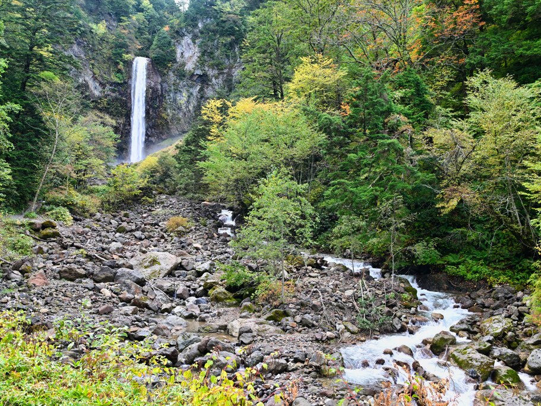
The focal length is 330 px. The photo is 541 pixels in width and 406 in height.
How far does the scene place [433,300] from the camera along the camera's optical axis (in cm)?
1126

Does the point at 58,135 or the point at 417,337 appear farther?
the point at 58,135

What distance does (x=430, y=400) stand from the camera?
3.39 m

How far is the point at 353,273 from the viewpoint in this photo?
42.1ft

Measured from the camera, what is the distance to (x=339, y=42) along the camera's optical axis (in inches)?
944

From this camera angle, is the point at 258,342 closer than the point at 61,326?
No

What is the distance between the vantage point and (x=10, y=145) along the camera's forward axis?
15.0 meters

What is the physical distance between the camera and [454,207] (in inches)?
457

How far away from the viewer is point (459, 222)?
1312 cm

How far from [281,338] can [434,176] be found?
8146mm

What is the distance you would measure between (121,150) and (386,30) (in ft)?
117

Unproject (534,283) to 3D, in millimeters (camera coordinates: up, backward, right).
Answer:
(-2184, -8810, 7185)

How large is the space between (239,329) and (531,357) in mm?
7014

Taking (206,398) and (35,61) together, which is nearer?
(206,398)

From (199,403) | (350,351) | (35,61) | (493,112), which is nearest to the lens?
(199,403)

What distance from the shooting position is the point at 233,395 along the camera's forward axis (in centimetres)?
324

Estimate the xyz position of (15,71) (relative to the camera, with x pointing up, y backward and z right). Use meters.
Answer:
(7.47, -18.77, -14.42)

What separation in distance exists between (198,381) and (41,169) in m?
20.5

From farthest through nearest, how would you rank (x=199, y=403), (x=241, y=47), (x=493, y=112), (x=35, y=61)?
(x=241, y=47) > (x=35, y=61) > (x=493, y=112) > (x=199, y=403)

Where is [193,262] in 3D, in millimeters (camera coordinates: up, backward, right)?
(-2810, -15559, -3621)

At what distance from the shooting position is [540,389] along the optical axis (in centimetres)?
648

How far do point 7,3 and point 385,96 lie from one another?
86.5 feet

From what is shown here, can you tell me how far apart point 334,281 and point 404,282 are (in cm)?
266
